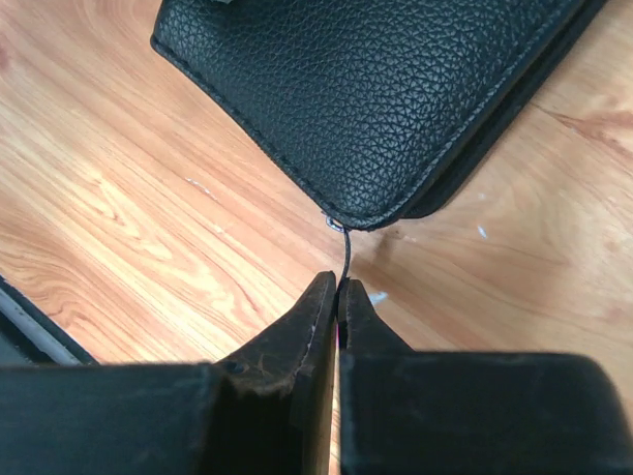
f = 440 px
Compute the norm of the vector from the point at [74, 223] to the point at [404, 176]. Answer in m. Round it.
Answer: 0.17 meters
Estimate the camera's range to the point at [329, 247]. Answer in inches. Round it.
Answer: 6 inches
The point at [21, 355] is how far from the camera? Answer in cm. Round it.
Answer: 27 centimeters
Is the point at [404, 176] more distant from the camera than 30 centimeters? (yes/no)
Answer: no
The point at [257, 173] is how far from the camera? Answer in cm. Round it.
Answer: 17 centimeters
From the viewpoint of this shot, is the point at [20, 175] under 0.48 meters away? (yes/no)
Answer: yes
